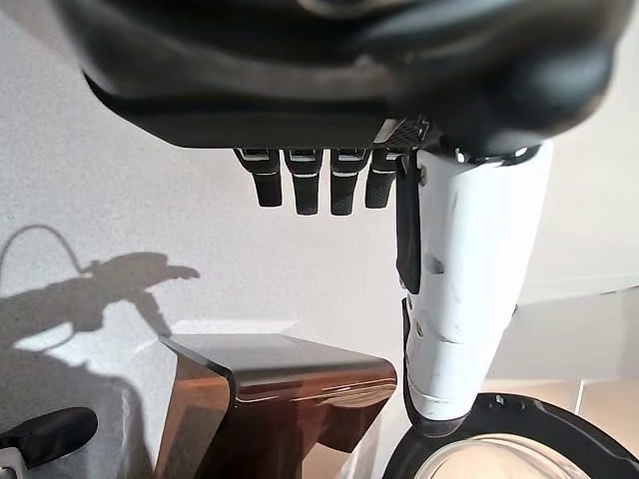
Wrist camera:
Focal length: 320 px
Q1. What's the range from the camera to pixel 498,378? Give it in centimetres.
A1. 111.9 centimetres

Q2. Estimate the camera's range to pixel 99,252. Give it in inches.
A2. 22.6 inches

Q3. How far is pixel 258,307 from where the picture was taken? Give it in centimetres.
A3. 75.1 centimetres

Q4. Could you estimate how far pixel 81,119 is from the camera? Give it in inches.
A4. 24.2 inches

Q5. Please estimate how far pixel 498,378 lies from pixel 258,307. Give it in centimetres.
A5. 91.6 centimetres

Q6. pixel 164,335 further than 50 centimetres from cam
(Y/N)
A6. Y

